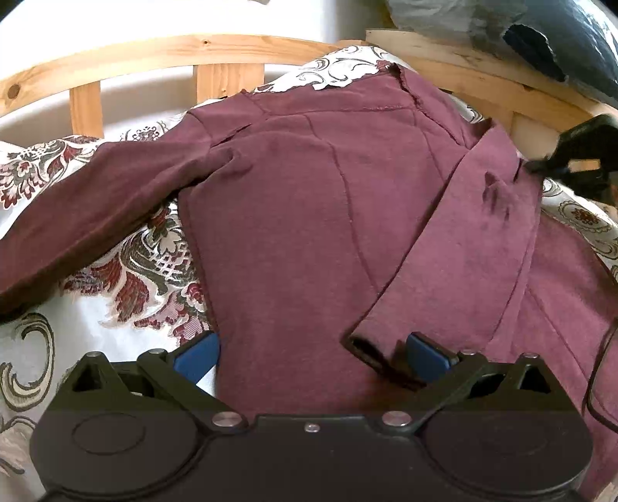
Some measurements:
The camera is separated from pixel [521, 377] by 7 centimetres.
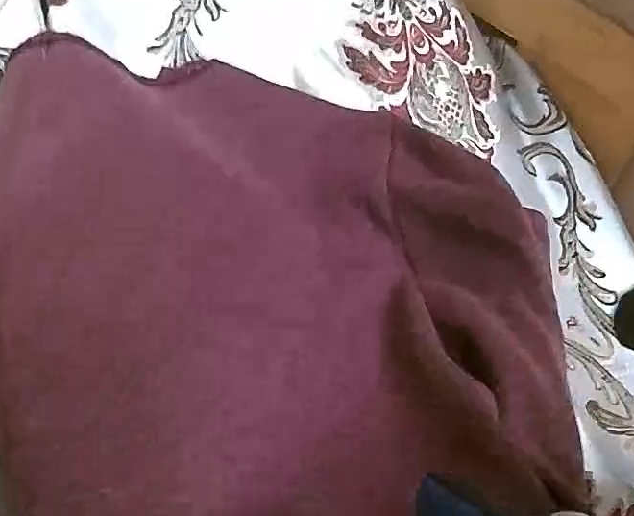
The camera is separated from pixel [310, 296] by 29 centimetres.
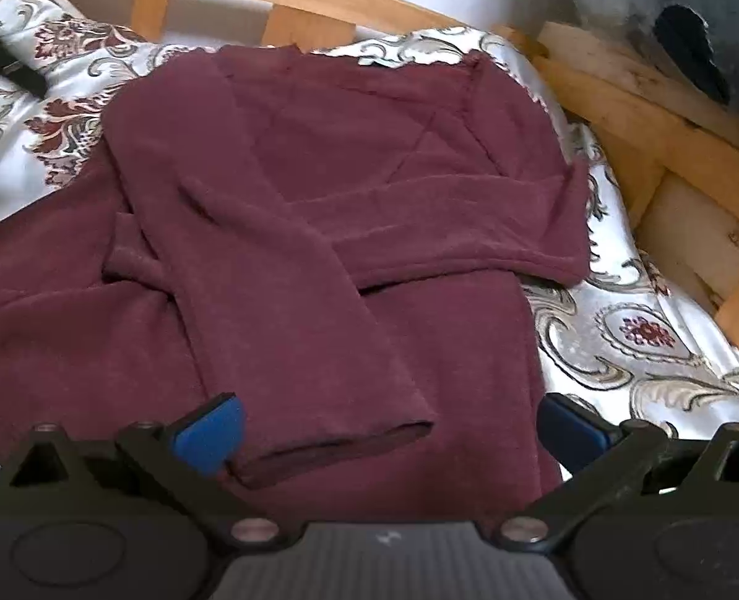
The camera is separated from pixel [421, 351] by 24 centimetres.
